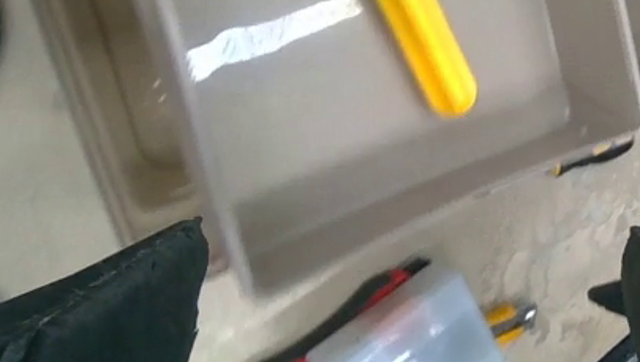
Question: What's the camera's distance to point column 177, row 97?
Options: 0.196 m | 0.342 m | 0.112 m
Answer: 0.196 m

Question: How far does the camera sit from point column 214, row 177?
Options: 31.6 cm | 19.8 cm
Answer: 19.8 cm

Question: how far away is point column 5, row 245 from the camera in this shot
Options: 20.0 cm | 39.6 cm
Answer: 39.6 cm

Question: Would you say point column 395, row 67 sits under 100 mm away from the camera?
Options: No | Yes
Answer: No

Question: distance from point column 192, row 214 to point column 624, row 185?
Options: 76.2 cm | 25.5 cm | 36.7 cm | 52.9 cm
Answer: 36.7 cm

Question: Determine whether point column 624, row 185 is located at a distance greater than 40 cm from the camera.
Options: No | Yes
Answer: Yes

